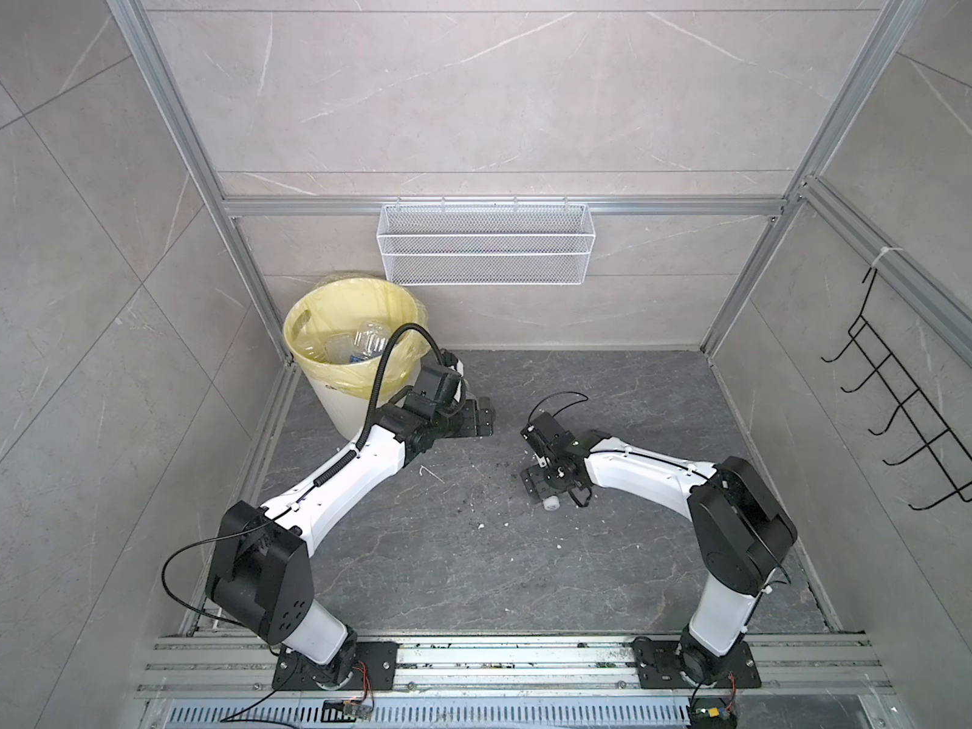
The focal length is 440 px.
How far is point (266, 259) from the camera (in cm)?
106.4
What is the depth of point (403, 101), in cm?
80.0
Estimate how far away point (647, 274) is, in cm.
108.7
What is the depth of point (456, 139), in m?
0.845
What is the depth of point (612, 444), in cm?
65.1
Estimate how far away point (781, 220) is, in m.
0.950
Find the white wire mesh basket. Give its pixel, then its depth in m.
(443, 232), 0.999 m
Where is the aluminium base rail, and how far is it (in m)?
(184, 685), 0.734 m
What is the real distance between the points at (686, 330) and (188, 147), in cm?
123.1
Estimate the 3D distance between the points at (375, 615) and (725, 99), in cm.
113.1
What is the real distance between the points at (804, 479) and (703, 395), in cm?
29.4
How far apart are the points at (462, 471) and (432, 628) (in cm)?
31.9
